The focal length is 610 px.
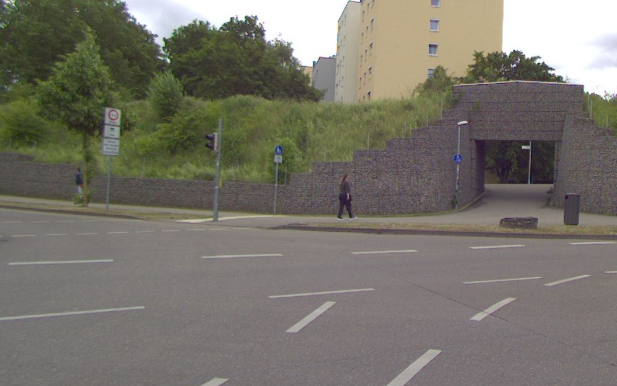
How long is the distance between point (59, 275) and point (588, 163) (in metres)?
22.6

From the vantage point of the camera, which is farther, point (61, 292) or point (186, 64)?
point (186, 64)

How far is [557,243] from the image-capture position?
13115mm

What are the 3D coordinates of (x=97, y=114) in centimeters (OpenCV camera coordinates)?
(-749, -273, 2365)

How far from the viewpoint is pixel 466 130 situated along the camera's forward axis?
31819 mm

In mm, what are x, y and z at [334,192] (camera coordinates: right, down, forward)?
(984, -14, 21914)

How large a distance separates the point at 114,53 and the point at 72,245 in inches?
2217

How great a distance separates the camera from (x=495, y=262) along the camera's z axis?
10398mm

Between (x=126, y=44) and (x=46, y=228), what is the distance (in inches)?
2504

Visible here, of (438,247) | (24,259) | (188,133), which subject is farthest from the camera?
(188,133)

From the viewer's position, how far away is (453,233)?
15331 mm

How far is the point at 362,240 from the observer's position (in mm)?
14373

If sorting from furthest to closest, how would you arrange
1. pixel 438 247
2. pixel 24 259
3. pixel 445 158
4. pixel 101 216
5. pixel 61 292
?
pixel 445 158 > pixel 101 216 > pixel 438 247 > pixel 24 259 > pixel 61 292

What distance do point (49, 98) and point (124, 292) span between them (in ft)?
62.5

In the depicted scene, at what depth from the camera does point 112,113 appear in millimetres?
24115

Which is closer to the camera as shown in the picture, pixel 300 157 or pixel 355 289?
pixel 355 289

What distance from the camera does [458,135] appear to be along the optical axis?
30.2 m

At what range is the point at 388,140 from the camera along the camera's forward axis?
2704cm

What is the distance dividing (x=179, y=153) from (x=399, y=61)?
3677 centimetres

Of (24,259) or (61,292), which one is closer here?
(61,292)

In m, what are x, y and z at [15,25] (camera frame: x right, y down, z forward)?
(-25.54, -14.35, 59.05)

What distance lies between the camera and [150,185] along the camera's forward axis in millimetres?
31891

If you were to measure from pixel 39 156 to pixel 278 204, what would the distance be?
1744 cm
